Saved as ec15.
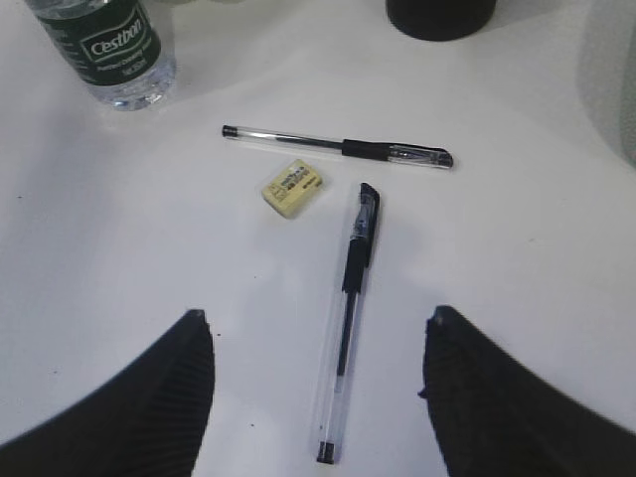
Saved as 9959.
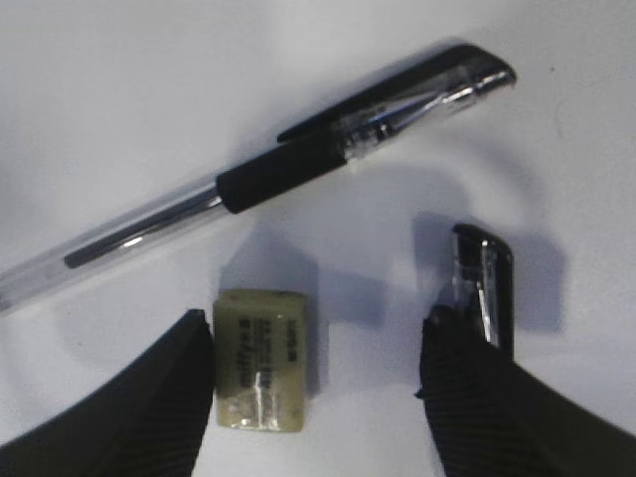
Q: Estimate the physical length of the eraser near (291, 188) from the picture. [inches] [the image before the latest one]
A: around 1.4 in
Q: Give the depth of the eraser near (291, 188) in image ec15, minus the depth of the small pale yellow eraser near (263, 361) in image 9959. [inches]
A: 6.9 in
